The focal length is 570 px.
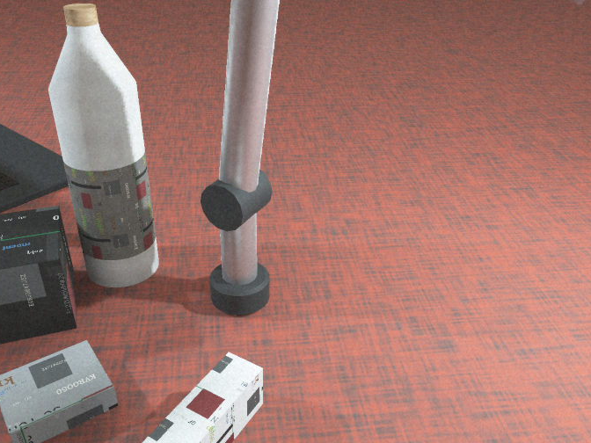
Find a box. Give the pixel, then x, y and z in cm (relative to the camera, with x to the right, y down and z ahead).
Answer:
(54, 394), at (-21.5, 15.4, 49.9)

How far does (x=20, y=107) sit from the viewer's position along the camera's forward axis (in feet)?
3.808

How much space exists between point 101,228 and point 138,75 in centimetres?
83.4

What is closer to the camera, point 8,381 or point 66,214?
point 8,381

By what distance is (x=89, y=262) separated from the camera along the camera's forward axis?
2.174ft

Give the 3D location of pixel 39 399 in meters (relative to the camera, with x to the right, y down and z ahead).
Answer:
(-0.226, 0.157, 0.493)

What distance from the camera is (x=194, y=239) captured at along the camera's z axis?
76.1 centimetres

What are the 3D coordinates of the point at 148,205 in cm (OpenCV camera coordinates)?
(-17.1, -1.9, 65.3)

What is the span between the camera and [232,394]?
47.8 cm

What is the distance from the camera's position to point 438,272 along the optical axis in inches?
28.02

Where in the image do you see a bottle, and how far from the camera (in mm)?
(103,154), 580 mm

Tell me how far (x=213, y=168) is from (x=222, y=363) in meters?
0.493

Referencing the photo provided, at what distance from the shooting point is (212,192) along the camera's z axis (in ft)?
1.847

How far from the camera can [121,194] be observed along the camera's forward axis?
612 mm

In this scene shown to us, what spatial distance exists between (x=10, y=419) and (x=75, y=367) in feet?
0.227

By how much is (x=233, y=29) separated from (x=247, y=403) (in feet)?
1.060

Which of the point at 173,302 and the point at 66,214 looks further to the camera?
the point at 66,214

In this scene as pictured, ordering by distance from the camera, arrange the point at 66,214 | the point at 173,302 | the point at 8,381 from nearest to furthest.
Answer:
the point at 8,381, the point at 173,302, the point at 66,214

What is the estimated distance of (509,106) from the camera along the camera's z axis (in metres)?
1.225
